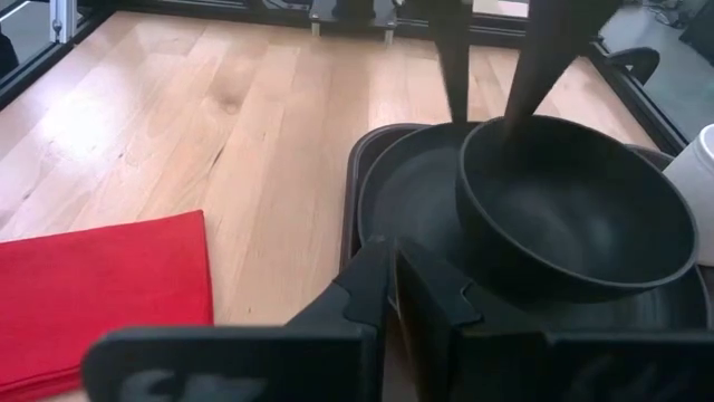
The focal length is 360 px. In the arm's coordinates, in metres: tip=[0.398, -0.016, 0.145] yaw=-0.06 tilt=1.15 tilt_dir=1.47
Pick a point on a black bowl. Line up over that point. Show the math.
Black bowl: pixel (575, 212)
Going straight down, the gripper lands: below the image
Offset right in the image ≈ 0.177 m
Offset up in the image ≈ 0.140 m
Image right, in the arm's axes = (cos(yaw), sin(yaw)) = (cos(-0.06), sin(-0.06)) = (0.998, -0.060)
Image up, in the arm's axes = (-sin(yaw), cos(yaw)) = (0.060, 0.998)
Move = offset right · image right + offset up · image up = 0.177 · (0.998, -0.060) + 0.140 · (0.060, 0.998) = (0.185, 0.129) m
Target = tip + move = (0.398, -0.016) + (0.185, 0.129) = (0.583, 0.113) m
Distance to move = √(0.185² + 0.129²) = 0.226 m
Already lined up (within 0.02 m)? 0.226 ≥ 0.02, so no
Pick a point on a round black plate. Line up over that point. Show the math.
Round black plate: pixel (407, 195)
Going straight down, the gripper lands: below the image
Offset right in the image ≈ 0.043 m
Offset up in the image ≈ 0.165 m
Image right, in the arm's axes = (cos(yaw), sin(yaw)) = (cos(-0.06), sin(-0.06)) = (0.998, -0.060)
Image up, in the arm's axes = (-sin(yaw), cos(yaw)) = (0.060, 0.998)
Move = offset right · image right + offset up · image up = 0.043 · (0.998, -0.060) + 0.165 · (0.060, 0.998) = (0.053, 0.162) m
Target = tip + move = (0.398, -0.016) + (0.053, 0.162) = (0.451, 0.146) m
Distance to move = √(0.053² + 0.162²) = 0.170 m
Already lined up (within 0.02 m)? 0.170 ≥ 0.02, so no
